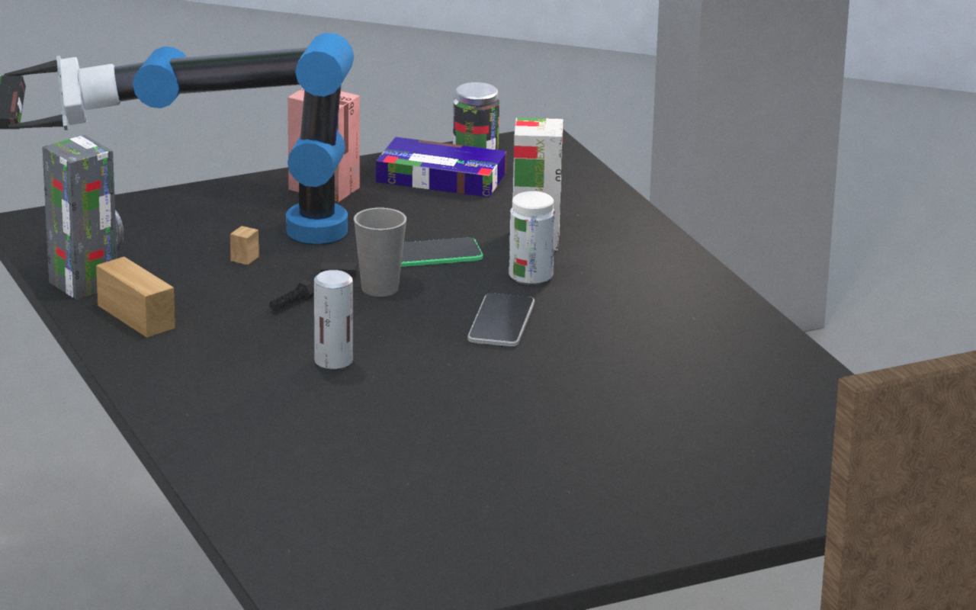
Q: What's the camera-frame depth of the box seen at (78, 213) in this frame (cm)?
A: 433 centimeters
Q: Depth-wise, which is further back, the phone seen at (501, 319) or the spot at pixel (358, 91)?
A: the spot at pixel (358, 91)
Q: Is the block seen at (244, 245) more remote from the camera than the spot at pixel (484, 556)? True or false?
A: true
